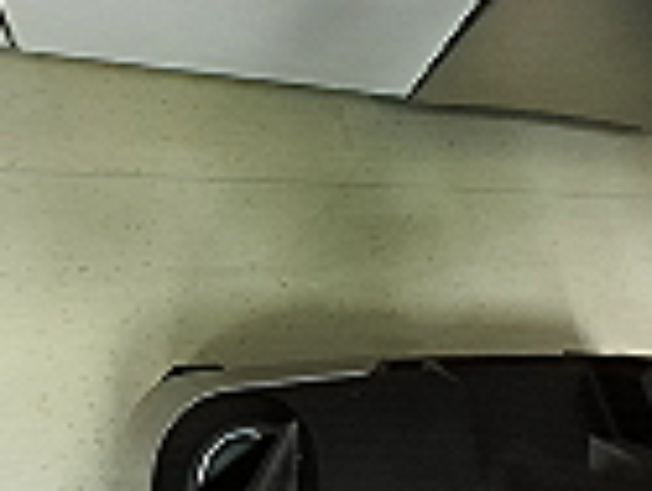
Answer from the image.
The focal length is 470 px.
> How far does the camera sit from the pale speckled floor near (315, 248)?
The depth is 67.1 centimetres.
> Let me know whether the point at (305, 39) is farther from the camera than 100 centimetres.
No.
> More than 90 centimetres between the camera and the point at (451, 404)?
No.
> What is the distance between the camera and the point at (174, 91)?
Its depth is about 68.2 centimetres.
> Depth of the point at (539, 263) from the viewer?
78.0 centimetres or so.
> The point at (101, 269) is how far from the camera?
It's 58.9 centimetres away.
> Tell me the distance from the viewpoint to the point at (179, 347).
I'd say 58.3 centimetres.
